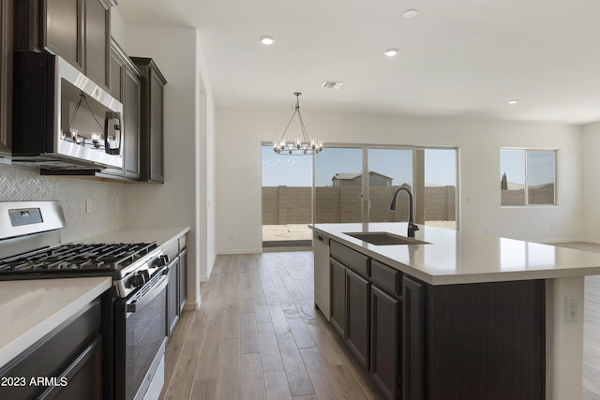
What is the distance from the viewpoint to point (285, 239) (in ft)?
23.8

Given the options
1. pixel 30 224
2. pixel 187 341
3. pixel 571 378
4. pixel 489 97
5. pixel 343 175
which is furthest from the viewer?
pixel 343 175

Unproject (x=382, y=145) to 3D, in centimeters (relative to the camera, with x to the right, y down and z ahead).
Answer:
(183, -121, 725)

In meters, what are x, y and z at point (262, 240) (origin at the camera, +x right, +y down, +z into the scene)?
(-0.79, 0.86, 6.91)

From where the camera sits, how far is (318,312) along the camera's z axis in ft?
10.7

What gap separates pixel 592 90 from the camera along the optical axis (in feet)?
17.9

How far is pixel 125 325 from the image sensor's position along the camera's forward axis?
4.31 ft

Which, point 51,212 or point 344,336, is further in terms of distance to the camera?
point 344,336

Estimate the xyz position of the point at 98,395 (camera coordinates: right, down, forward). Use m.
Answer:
(-0.76, 0.74, 1.23)

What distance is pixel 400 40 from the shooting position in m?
3.69

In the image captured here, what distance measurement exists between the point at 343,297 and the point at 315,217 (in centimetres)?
460

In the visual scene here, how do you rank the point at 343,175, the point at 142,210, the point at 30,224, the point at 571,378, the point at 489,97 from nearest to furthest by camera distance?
1. the point at 571,378
2. the point at 30,224
3. the point at 142,210
4. the point at 489,97
5. the point at 343,175

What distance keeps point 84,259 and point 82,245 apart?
0.54 metres

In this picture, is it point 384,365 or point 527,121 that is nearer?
point 384,365

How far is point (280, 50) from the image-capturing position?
3.95m

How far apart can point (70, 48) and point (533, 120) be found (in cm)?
903

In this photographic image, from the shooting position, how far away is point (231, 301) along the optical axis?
366cm

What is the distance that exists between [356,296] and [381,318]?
38cm

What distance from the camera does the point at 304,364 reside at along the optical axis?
226 centimetres

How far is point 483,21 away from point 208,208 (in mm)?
3985

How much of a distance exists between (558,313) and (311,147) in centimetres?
449

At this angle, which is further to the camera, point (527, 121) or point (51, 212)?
point (527, 121)

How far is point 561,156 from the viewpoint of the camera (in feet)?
26.1
